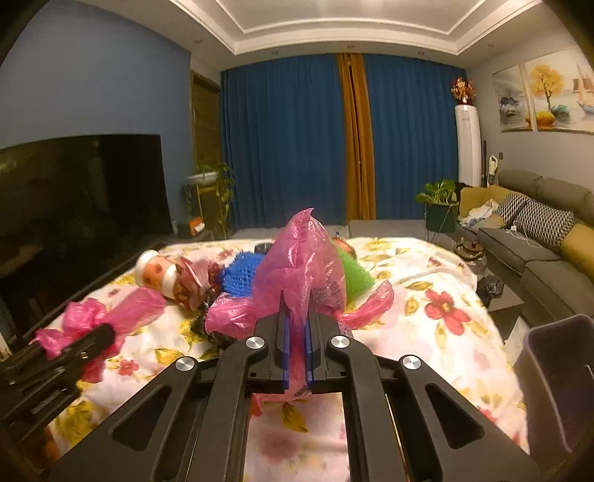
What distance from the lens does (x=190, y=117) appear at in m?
2.052

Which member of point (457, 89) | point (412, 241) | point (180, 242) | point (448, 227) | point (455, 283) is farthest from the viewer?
point (457, 89)

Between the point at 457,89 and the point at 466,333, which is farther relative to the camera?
the point at 457,89

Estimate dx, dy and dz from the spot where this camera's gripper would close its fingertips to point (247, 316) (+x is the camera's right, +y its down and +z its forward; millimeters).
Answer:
(-31, 10, 7)

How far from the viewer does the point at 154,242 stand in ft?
4.873

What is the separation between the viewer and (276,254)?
0.455ft

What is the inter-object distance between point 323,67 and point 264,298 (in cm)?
332.9

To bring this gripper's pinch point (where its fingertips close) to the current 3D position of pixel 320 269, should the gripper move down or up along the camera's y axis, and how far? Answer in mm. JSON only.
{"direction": "up", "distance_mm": 21}

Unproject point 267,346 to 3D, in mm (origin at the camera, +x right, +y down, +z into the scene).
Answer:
(-10, 37, 75)

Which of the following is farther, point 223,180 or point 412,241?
point 223,180

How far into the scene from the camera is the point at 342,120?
263.1 cm

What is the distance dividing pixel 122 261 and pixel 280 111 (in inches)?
101.85

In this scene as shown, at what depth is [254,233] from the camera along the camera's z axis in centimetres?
307.6

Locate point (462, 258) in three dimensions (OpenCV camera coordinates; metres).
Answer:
(0.558, 0.053, 0.618)

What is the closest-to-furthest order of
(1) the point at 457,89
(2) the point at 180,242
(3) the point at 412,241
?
(3) the point at 412,241 → (2) the point at 180,242 → (1) the point at 457,89

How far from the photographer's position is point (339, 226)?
303.5 cm

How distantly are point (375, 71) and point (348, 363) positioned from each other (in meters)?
3.406

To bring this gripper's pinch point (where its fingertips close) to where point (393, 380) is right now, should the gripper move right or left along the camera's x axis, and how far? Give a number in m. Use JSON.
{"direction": "right", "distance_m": 0.031}

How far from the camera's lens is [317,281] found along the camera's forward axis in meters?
0.125

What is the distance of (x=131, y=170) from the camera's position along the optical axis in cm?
118.6

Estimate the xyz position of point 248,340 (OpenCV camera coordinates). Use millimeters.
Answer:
(-17, 35, 76)

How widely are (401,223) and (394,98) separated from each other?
200.8cm

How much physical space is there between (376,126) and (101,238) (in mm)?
3074

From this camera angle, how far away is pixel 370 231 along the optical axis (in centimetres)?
146.6

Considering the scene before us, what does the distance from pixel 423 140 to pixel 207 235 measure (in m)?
2.842

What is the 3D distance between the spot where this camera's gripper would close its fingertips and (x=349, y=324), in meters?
0.033
